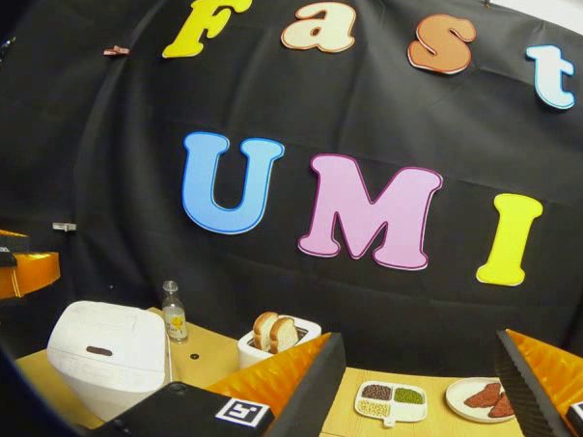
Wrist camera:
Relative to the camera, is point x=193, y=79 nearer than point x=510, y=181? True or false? False.
